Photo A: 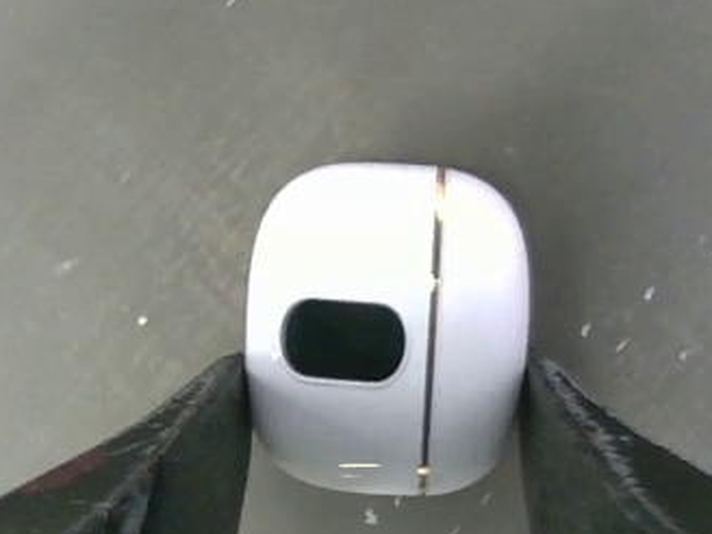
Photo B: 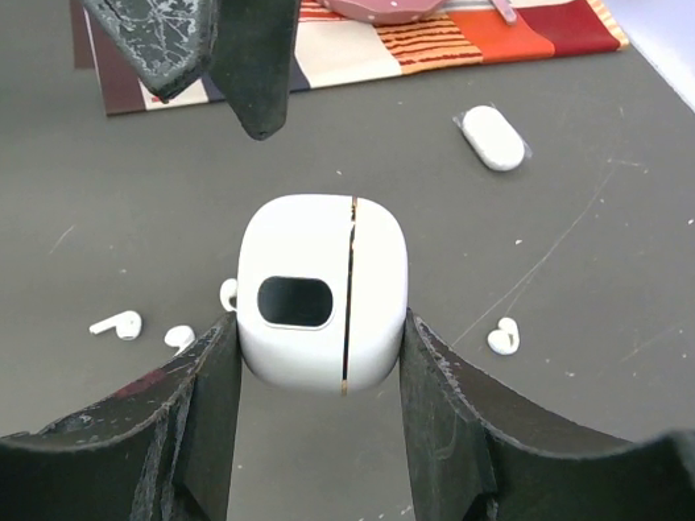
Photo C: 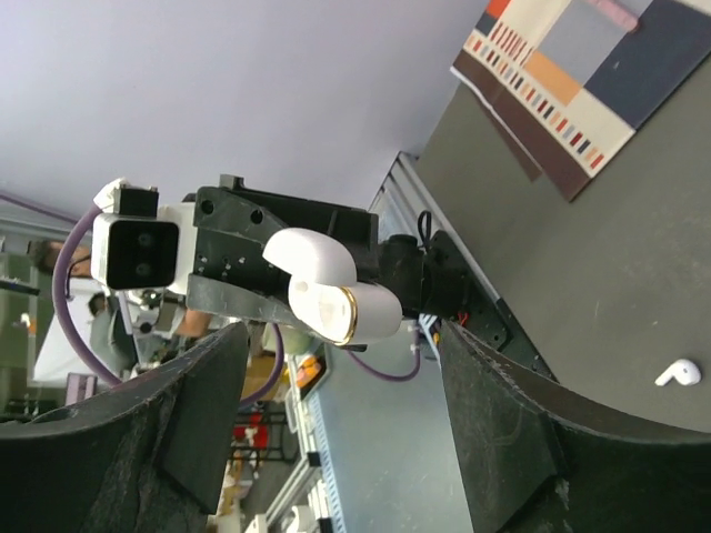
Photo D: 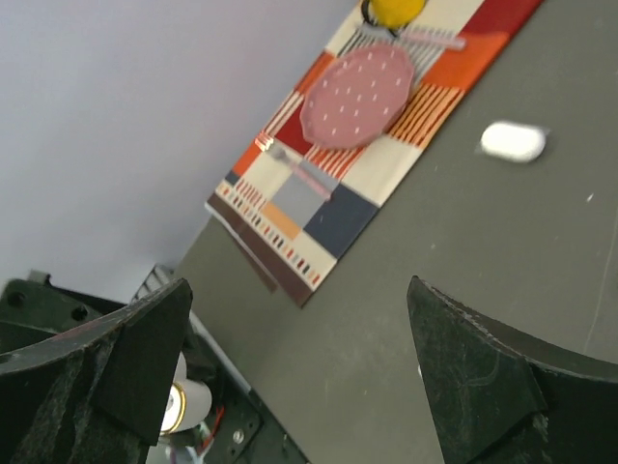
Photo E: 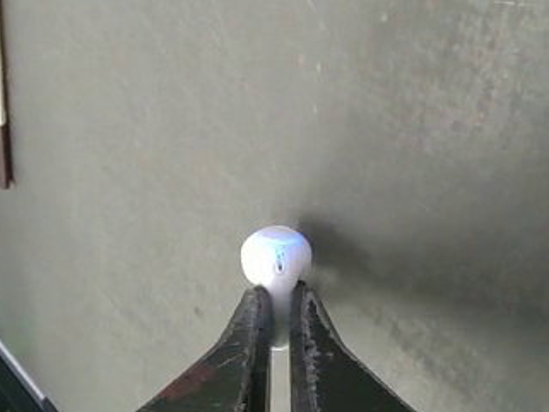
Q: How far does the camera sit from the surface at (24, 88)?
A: Approximately 0.251m
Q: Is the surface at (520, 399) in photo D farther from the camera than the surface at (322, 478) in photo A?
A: No
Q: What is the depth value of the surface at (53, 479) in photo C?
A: Approximately 0.051m
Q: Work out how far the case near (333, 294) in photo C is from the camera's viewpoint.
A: Approximately 0.160m
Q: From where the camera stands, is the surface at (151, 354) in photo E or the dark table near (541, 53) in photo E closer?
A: The dark table near (541, 53) in photo E
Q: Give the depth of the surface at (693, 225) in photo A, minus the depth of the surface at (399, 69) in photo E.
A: 0.021m
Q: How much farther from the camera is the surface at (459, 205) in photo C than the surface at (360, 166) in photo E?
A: 0.448m
